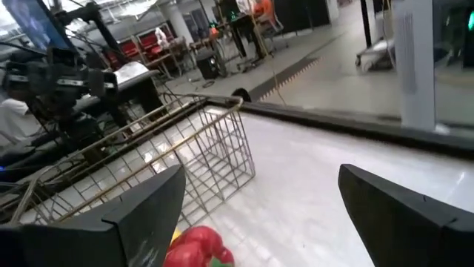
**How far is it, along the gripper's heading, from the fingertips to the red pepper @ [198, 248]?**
Something like 2.2 in.

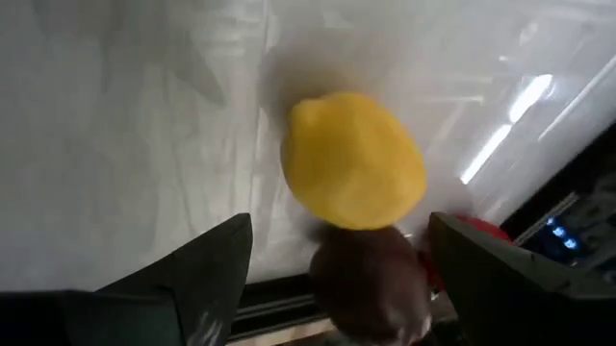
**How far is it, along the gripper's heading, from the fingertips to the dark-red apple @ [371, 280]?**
Something like 1.8 in.

